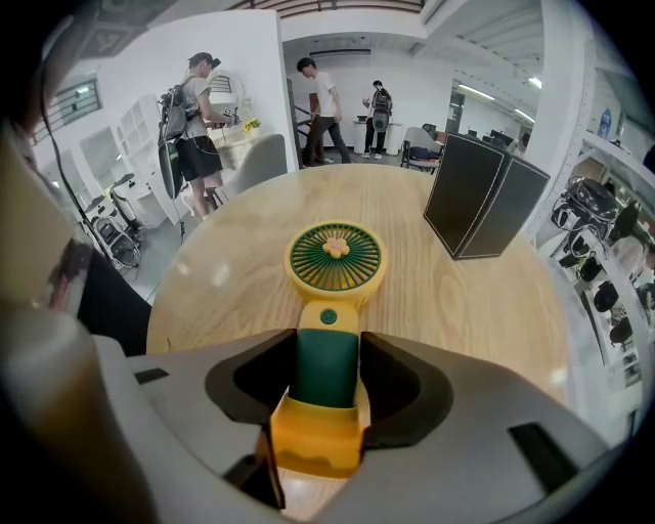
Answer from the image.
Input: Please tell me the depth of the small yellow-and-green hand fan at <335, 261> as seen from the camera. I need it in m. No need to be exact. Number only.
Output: 0.09
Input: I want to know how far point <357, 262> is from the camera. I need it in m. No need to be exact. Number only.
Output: 0.09
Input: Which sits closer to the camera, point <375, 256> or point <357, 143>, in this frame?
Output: point <375, 256>
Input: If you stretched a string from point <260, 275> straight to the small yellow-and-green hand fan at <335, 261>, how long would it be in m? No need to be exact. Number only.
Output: 0.10
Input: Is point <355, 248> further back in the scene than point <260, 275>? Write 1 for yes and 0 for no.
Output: 0
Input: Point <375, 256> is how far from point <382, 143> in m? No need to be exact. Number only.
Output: 3.95
